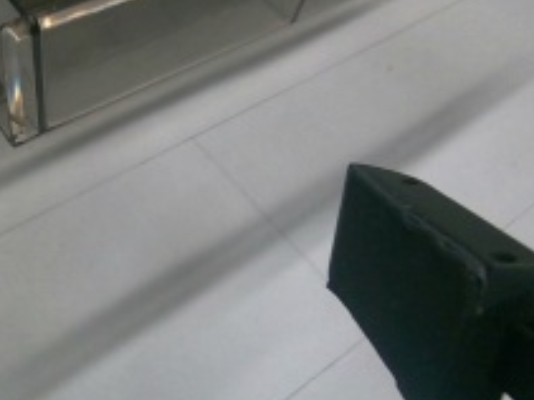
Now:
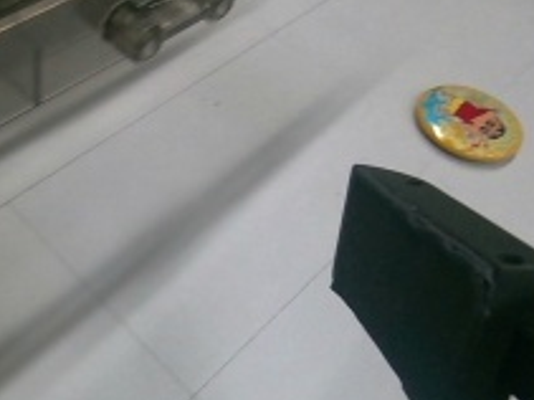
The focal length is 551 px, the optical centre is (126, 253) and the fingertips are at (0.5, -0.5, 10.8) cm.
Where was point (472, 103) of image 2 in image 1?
out of view
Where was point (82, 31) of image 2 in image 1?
out of view
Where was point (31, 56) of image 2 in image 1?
out of view
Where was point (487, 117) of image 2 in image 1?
out of view
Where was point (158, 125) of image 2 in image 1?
[335, 82]
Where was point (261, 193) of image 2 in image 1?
[435, 156]
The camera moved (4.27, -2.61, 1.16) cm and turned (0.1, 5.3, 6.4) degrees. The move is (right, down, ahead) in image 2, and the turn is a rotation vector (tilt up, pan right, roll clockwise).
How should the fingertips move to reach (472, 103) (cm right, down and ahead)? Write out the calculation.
Match in image 1: out of view, so can't triangulate
Estimated depth ≈ 23.5 cm
Right of the camera ≈ 14.9 cm
Down from the camera ≈ -6.5 cm
From the fingertips = (right, down, depth) - fingertips = (14.9, -6.5, 23.5) - (0.5, -0.5, 10.8) = (14.4, -6.0, 12.7) cm
Would the fingertips close on that exact spot? no
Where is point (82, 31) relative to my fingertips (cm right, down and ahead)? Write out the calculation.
Match in image 1: out of view, so can't triangulate
Estimated depth ≈ 12.1 cm
Right of the camera = (x - centre x) * depth / focal length = (82 - 126) * 12.1 / 551 = -1.0 cm
Down from the camera = (y - centre y) * depth / focal length = (31 - 253) * 12.1 / 551 = -4.9 cm
From the fingertips = (right, down, depth) - fingertips = (-1.0, -4.9, 12.1) - (0.5, -0.5, 10.8) = (-1.5, -4.4, 1.3) cm
Would the fingertips close on that exact spot? no
